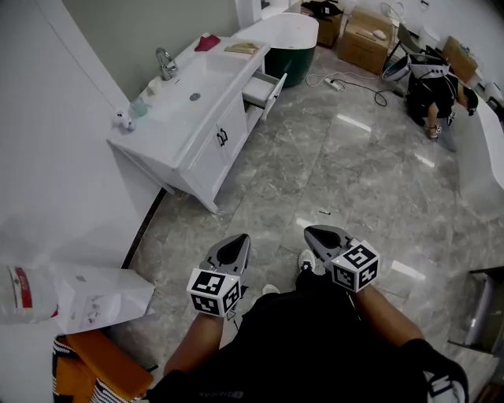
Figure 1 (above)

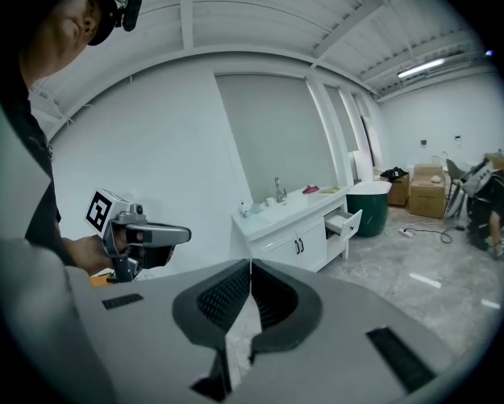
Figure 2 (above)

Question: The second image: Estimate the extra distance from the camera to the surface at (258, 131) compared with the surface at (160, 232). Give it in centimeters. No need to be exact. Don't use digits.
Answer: one hundred sixteen centimetres

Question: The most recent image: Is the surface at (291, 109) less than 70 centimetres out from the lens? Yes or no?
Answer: no

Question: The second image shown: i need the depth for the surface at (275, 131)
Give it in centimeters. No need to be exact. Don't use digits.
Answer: one hundred forty centimetres

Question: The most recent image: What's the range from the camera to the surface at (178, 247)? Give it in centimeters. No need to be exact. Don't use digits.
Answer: one hundred two centimetres

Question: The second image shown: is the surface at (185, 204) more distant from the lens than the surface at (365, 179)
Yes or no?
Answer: no

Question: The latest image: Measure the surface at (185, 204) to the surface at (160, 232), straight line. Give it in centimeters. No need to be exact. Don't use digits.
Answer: ninety-six centimetres

